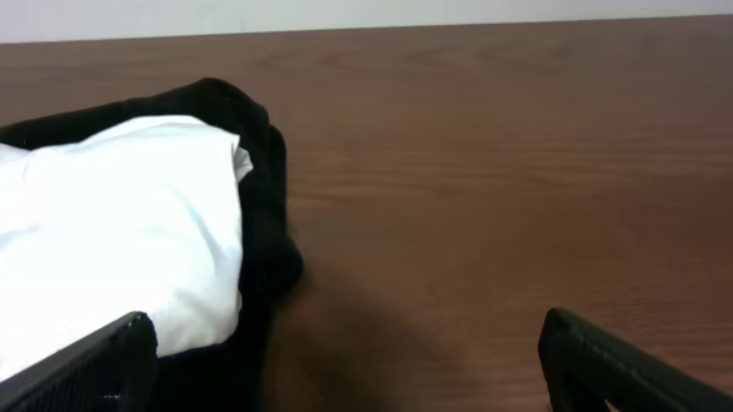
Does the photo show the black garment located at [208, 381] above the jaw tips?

No.

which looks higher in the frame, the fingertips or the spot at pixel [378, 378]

The fingertips.

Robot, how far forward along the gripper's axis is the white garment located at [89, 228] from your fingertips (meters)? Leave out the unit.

0.077

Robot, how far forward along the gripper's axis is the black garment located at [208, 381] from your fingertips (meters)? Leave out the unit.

0.061

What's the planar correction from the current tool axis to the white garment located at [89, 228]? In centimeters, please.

10.7 to the left, 2.0 down

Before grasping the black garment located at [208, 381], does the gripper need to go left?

Yes.

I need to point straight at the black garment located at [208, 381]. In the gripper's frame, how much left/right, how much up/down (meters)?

0.062 to the left, 0.095 down

